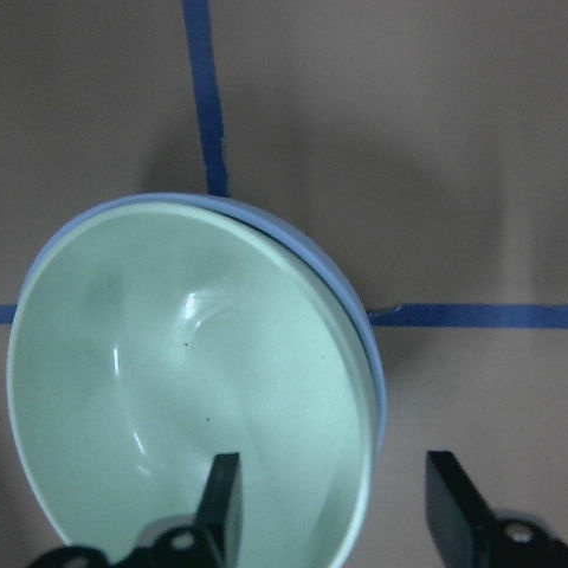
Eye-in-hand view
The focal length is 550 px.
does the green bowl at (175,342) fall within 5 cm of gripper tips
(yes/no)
no
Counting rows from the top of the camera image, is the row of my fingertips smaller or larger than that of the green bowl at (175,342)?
larger
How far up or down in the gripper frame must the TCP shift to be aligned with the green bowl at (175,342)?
up by 2.7 cm
